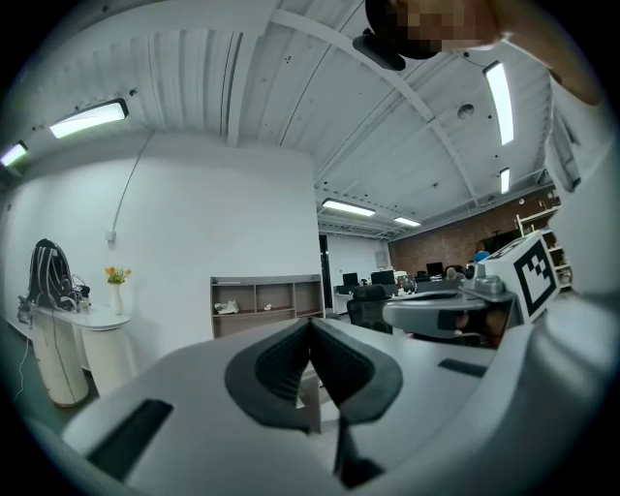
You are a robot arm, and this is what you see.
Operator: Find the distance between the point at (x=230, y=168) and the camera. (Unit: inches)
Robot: Close to 49.2 inches.
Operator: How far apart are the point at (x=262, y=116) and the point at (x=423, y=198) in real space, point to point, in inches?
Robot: About 146.7 inches.
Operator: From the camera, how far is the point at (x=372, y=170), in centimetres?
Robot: Looks like 218.9 centimetres.
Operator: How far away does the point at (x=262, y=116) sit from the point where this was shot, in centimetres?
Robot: The depth is 121.9 centimetres.
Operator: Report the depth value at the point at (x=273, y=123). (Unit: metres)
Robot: I'd say 1.321 metres.
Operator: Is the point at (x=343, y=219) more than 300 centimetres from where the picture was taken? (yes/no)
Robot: yes
